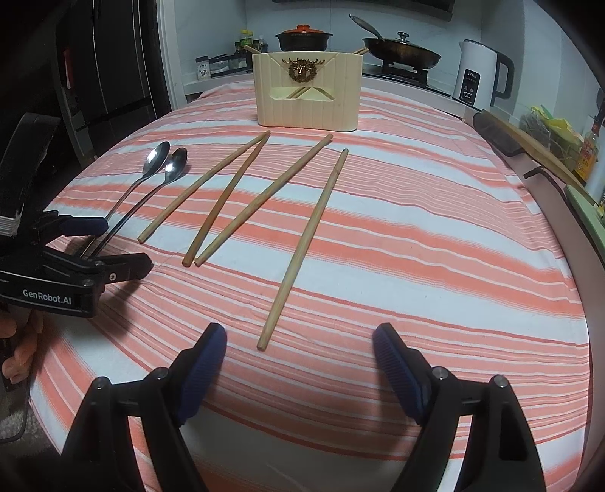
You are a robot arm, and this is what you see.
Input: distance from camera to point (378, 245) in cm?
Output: Roughly 15.9cm
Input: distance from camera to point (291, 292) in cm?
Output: Roughly 13.6cm
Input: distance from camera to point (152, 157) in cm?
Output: Roughly 24.6cm
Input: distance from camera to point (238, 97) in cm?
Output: Roughly 50.4cm
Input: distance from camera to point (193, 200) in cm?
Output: Roughly 19.9cm
